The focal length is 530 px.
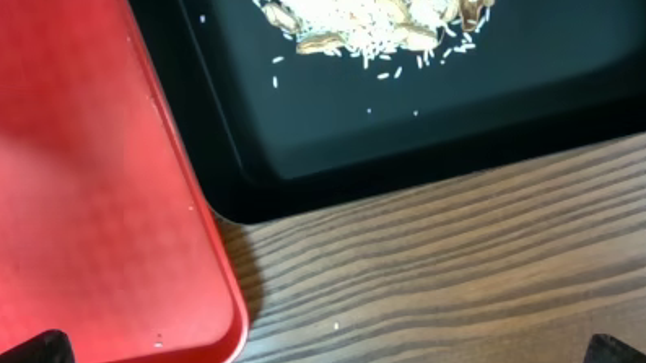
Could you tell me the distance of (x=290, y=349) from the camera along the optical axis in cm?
36.7

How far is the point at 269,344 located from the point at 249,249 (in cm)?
7.2

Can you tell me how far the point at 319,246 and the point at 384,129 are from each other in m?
0.087

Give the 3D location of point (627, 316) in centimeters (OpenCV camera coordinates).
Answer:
(18.3, 8.1, 31.6)

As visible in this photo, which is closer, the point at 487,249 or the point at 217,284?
the point at 487,249

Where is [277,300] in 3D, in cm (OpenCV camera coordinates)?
(-3.0, 7.9, 35.5)

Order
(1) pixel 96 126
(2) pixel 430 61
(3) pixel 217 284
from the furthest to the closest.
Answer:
(3) pixel 217 284
(1) pixel 96 126
(2) pixel 430 61

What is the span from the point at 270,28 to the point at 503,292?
210 mm

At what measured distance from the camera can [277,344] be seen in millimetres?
368

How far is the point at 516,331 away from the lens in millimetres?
332

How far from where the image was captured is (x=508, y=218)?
1.011 ft

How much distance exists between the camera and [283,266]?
0.346m

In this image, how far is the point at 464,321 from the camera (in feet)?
1.103

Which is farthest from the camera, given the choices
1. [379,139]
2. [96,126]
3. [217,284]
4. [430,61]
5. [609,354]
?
[217,284]

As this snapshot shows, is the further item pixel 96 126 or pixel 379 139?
pixel 96 126

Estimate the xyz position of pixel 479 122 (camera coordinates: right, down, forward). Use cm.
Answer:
(8.6, -3.2, 29.0)

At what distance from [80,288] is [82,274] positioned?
0.50 inches

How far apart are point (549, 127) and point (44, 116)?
306 millimetres

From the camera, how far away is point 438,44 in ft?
0.913

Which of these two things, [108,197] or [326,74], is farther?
[108,197]

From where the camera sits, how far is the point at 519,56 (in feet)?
0.900

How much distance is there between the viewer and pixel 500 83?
0.281 meters

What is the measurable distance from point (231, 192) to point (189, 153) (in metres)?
0.035
